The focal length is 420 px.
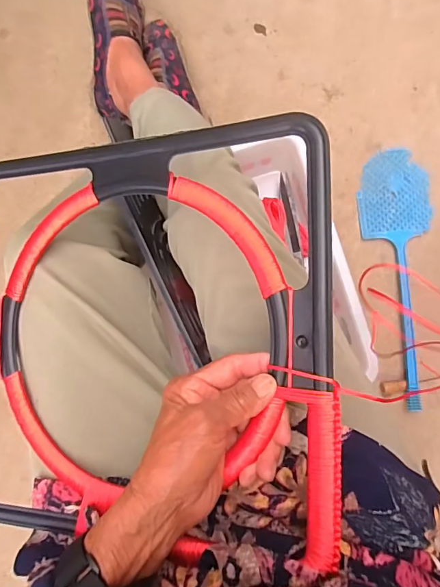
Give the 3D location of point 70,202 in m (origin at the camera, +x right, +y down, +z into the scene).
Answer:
(-0.130, -0.078, 0.364)

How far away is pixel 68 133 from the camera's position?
0.762 meters

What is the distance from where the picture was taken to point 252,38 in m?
0.754

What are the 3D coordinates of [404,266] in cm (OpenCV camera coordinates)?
(30.7, -4.4, 68.9)

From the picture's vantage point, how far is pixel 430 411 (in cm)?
68.4

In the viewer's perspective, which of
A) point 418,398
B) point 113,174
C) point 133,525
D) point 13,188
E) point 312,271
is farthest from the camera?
point 13,188

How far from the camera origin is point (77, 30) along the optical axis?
0.786 metres

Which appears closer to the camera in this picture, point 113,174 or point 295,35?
point 113,174

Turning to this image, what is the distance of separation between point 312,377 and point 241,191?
204 mm

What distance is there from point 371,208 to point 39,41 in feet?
2.246

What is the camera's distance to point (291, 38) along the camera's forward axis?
0.748 metres

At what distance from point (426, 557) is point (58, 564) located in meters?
0.268

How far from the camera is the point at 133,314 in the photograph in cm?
43.4

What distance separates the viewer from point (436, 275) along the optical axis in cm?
68.2

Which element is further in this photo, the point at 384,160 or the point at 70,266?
the point at 384,160

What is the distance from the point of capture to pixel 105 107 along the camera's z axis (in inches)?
26.30

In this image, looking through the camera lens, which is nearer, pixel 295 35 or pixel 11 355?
pixel 11 355

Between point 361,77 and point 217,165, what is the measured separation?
0.469 m

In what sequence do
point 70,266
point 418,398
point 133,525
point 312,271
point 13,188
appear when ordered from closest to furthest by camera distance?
point 133,525
point 312,271
point 70,266
point 418,398
point 13,188

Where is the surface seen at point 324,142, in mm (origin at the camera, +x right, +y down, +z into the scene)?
(73, -105, 292)

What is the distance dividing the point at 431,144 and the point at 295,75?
265 mm

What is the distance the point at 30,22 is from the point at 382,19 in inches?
25.46

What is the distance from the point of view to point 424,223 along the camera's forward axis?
0.701 metres
